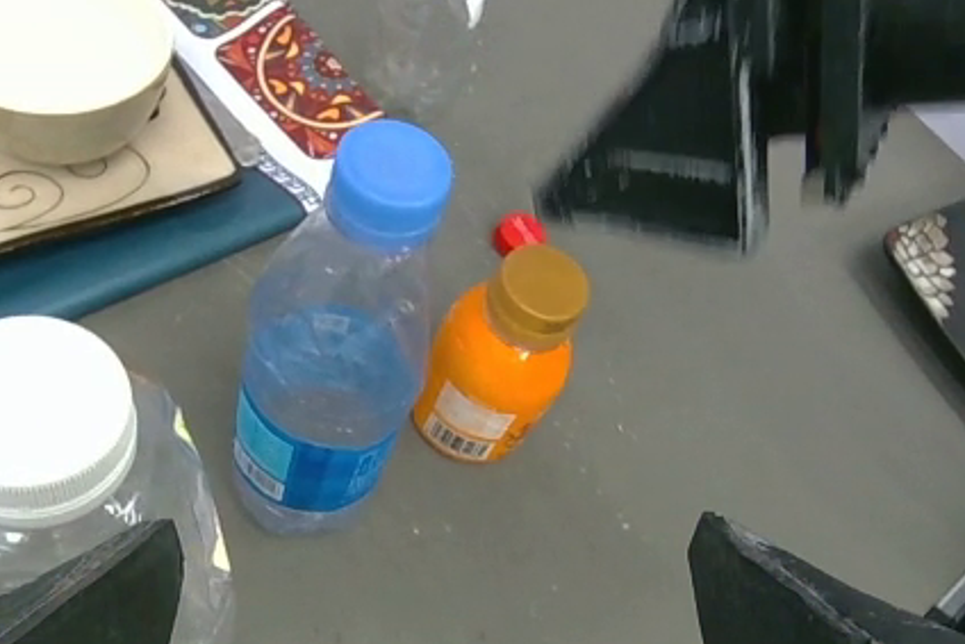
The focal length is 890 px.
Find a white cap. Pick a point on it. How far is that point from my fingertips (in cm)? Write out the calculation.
Where the fingertips would meet: pixel (431, 539), depth ≈ 14.9 cm
White cap: pixel (28, 410), depth ≈ 17.1 cm
Ahead = object depth - fingertip depth = 17.1 - 14.9 = 2.2 cm
Right of the fingertips ≈ -7.8 cm
Down from the fingertips ≈ -2.2 cm
Total distance = √(ahead² + right² + down²) = √(2.2² + (-7.8)² + (-2.2)²) = 8.4 cm
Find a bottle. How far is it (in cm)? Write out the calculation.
Location: (335, 360)
Edges: (251, 314), (429, 339)
Size in the image = √((429 - 251)² + (339 - 314)²) = 180 px
Real size ≈ 5.9 cm
Depth = focal length · real size / size in the image = 890 · 5.9 / 180 = 29.2 cm
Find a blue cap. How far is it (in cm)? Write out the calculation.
Location: (392, 183)
Edges: (377, 247), (403, 124)
Size in the image = √((403 - 377)² + (247 - 124)²) = 126 px
Real size ≈ 3.5 cm
Depth = focal length · real size / size in the image = 890 · 3.5 / 126 = 24.7 cm
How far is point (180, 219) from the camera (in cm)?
46.8
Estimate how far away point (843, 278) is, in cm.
58.6
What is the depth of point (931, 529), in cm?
50.6
